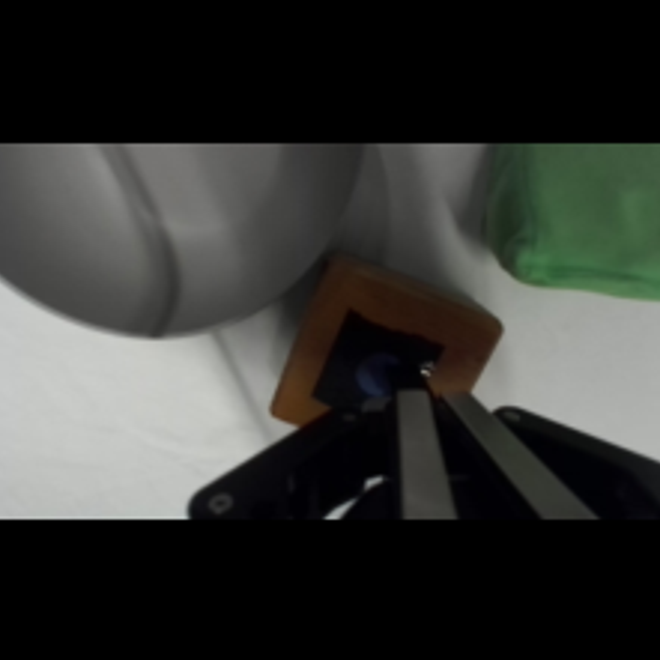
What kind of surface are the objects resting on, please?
They are resting on a white surface that looks like it is covered with cloth.

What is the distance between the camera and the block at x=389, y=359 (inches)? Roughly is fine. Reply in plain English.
The distance from the camera to the block at x=389, y=359 is 7 inches.

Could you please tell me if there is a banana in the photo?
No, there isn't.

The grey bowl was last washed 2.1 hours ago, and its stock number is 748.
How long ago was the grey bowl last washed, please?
The grey bowl was last washed 2.1 hours ago.

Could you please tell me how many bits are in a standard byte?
Eight bits.

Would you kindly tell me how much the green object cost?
I'm sorry, but I can't tell its price from the photo.

